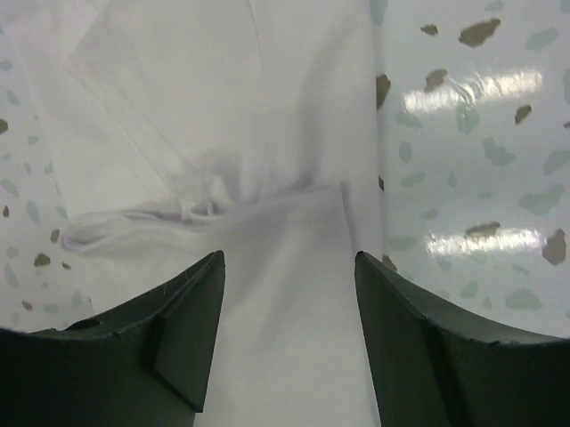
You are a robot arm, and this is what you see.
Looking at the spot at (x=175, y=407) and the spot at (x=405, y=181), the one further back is the spot at (x=405, y=181).
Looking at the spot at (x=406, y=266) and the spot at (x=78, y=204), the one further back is the spot at (x=78, y=204).
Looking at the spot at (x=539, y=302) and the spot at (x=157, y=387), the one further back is the spot at (x=539, y=302).
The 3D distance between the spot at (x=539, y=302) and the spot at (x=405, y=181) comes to 10.7 centimetres.
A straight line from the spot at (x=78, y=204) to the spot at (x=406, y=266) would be 23.9 centimetres long.
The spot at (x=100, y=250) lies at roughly 26.3 centimetres from the camera.
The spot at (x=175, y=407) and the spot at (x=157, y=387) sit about 1.5 centimetres from each other.
